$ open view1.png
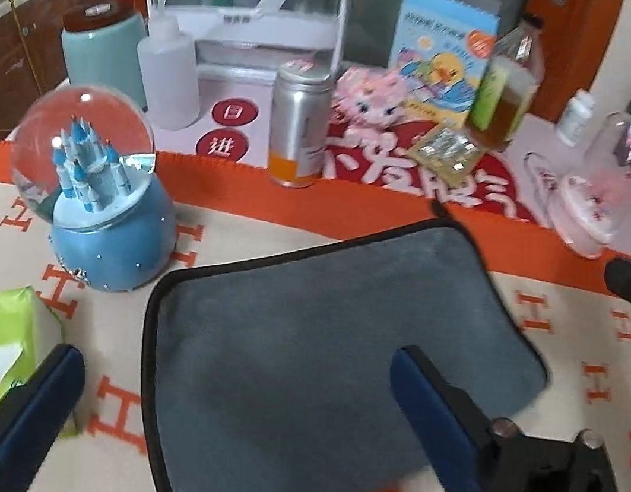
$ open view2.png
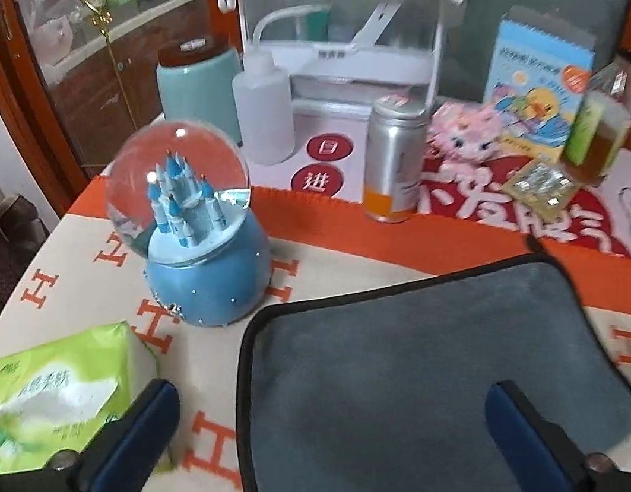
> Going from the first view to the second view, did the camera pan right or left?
left
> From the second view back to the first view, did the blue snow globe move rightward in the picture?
no
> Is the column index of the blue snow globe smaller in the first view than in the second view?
yes
